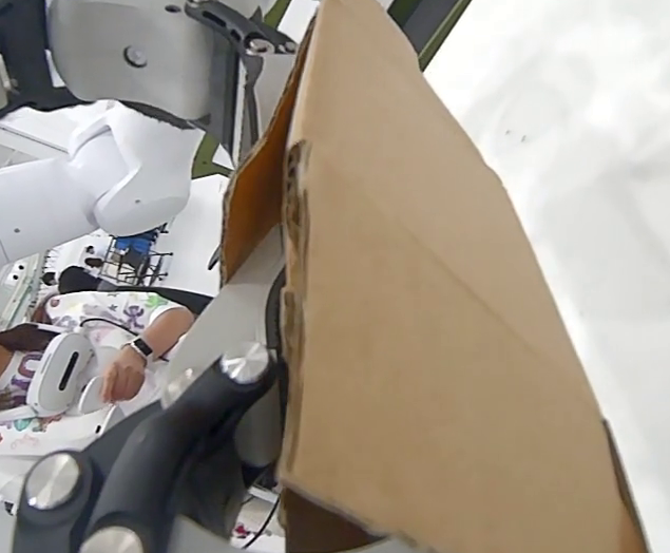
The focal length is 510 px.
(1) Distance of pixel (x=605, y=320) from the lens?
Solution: Estimated at 28.3 centimetres.
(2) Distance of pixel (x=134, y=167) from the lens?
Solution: Estimated at 46.5 centimetres.
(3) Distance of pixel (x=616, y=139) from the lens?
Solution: Estimated at 30.1 centimetres.
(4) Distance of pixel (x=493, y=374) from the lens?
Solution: Estimated at 8.3 centimetres.
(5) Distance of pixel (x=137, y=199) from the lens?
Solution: Estimated at 48.0 centimetres.
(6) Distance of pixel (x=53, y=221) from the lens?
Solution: Estimated at 46.1 centimetres.
